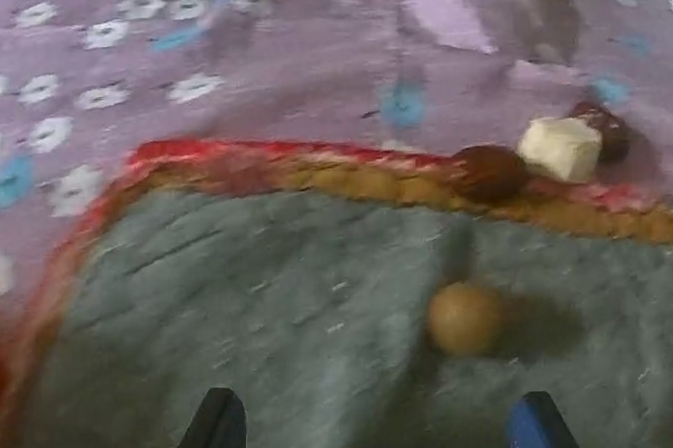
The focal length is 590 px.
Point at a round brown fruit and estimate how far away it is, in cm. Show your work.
Location: (466, 317)
Endpoints: (428, 310), (502, 329)
Apparent span = sqrt((502 - 428)^2 + (329 - 310)^2) = 76 px
True span ≈ 2.1 cm
Distance from the camera = focal length * true span / apparent span = 590 * 2.1 / 76 = 16.3 cm
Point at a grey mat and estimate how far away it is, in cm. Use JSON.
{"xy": [346, 406], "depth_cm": 15.0}
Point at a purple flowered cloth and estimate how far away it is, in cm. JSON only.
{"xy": [192, 21], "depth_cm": 25.1}
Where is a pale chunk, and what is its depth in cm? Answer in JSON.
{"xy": [562, 149], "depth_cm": 19.2}
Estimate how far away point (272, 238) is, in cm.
17.7
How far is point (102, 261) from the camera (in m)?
0.167
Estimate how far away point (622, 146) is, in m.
0.214
